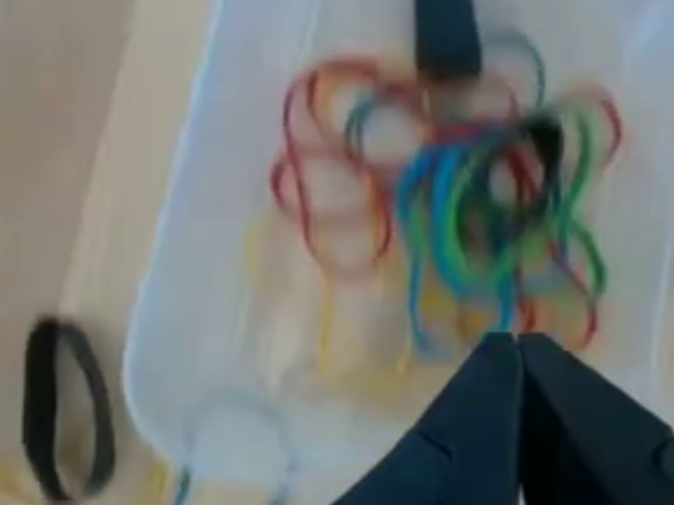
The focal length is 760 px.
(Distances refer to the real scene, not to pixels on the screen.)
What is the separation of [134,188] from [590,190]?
16.4cm

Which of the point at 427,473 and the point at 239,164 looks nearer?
the point at 427,473

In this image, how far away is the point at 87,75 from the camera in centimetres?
28.8

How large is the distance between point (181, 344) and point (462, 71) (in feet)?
0.442

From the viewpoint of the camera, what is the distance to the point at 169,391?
0.269 m

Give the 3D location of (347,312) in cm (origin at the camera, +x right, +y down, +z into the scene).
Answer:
(0.4, 2.1, 26.6)

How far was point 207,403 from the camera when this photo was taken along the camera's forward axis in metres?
0.267

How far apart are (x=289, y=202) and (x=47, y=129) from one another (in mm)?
92

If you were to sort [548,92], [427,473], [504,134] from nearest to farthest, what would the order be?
[427,473] < [504,134] < [548,92]

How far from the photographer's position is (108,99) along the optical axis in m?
0.286

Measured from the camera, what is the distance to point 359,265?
26.7 cm

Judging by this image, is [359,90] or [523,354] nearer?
[523,354]

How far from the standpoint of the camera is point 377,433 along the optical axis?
0.261 meters

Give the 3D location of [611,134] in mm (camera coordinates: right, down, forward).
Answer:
(101, -44, 269)

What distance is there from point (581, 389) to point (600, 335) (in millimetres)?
189

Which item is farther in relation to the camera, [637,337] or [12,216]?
[12,216]

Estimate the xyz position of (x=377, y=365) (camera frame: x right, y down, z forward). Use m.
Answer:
(0.015, 0.039, 0.263)

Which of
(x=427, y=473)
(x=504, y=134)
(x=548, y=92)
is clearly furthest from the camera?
(x=548, y=92)

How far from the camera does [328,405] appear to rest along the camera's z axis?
10.37 inches

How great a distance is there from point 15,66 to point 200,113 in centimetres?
7.1

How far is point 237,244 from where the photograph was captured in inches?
10.78

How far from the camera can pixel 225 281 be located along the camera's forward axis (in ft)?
0.894

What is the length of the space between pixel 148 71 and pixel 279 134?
55mm
